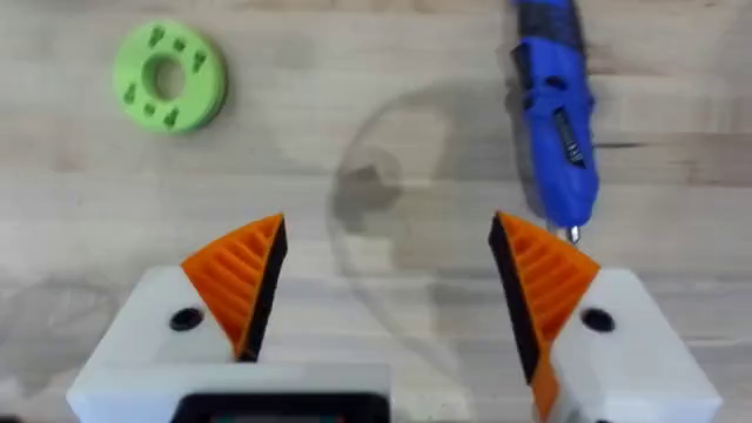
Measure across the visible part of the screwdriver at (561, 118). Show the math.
True size ≈ 4.8 cm
Opposite edges: (528, 124), (592, 113)
Size in pixels = √((592 − 528)² + (124 − 113)²) = 65 px
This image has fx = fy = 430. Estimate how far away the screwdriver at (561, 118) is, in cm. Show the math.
Depth = focal length × true size ÷ size in pixels = 430 × 4.8 ÷ 65 = 31.8 cm
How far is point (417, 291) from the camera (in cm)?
40.0
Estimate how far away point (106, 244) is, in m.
0.401
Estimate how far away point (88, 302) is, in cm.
41.1
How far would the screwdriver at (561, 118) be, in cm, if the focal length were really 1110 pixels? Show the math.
Depth = focal length × true size ÷ size in pixels = 1110 × 4.8 ÷ 65 = 82.0 cm
